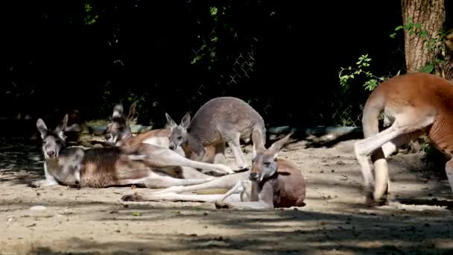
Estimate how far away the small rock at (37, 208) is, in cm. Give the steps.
Opposite edges: (29, 208), (46, 208)
True size ≈ 11.4 cm
Size in the image = 46 - 29 = 17 px
Focal length ≈ 1720 px
Distance = focal length × true size / size in the image = 1720 × 11.4 / 17 = 1153.4 cm
